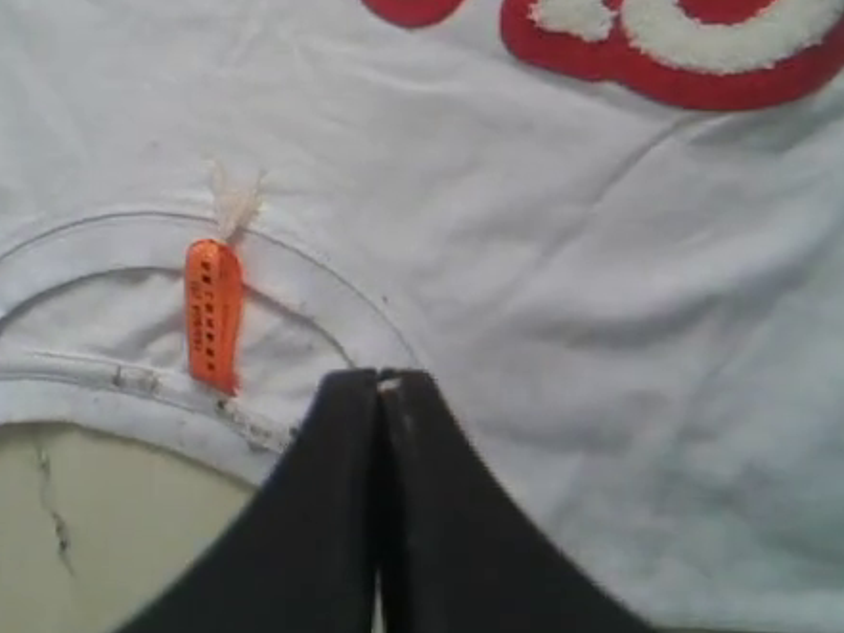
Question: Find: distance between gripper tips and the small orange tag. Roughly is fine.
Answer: Around 19 centimeters to the small orange tag.

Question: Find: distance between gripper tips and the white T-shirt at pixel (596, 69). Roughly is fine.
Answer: Around 18 centimeters to the white T-shirt.

